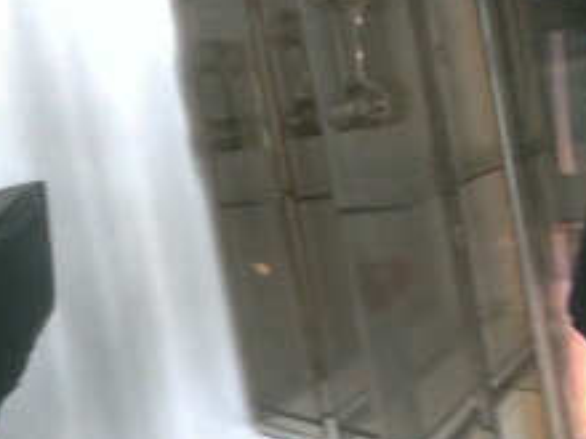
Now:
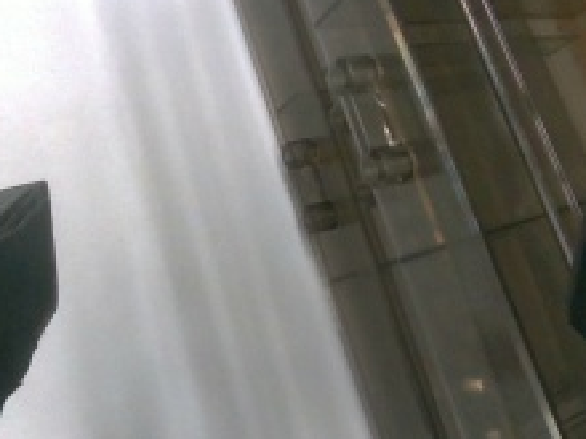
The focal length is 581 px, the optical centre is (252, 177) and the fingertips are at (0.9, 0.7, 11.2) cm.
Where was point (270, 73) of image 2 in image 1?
out of view
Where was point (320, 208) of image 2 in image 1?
[226, 127]
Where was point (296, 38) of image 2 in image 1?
out of view
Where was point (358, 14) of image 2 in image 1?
out of view
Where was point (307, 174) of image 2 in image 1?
[213, 84]
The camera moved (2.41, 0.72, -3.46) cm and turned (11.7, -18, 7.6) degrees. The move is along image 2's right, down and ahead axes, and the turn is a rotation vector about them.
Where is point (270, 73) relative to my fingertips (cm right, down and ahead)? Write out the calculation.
Same point in image 1: out of view, so can't triangulate
Depth by eye ≈ 23.8 cm
Right of the camera = (x − centre x) × depth ÷ focal length = (270 − 252) × 23.8 ÷ 581 = 0.7 cm
Down from the camera = (y − centre y) × depth ÷ focal length = (73 − 177) × 23.8 ÷ 581 = -4.3 cm
Offset = (right, down, depth) − fingertips = (0.7, -4.3, 23.8) − (0.9, 0.7, 11.2) = (-0.2, -5.0, 12.6) cm
Between the fingers? no
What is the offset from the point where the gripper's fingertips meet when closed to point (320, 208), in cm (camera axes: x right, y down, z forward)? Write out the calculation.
Same point in image 1: (226, 127)
Lens distortion: small
Corrected for the turn = (226, 127) rotated by (-11.7, 18, -7.6) degrees = (414, 239)
Disparity in x = 414 − 320 = 94 px
Pixels from centre = 414 − 252 = 162 px
Depth = (focal length × move right − pixels from centre × move ahead) ÷ disparity = (581 × 2.41 − 162 × (-3.46)) ÷ 94 = (1400.21 − (-560.52)) ÷ 94 = 1960.73 ÷ 94 = 20.9 cm
Right of the camera = (x − centre x) × depth ÷ focal length = (320 − 252) × 20.9 ÷ 581 = 2.4 cm
Down from the camera = (y − centre y) × depth ÷ focal length = (208 − 177) × 20.9 ÷ 581 = 1.1 cm
Offset = (right, down, depth) − fingertips = (2.4, 1.1, 20.9) − (0.9, 0.7, 11.2) = (1.5, 0.4, 9.7) cm
Between the fingers? no
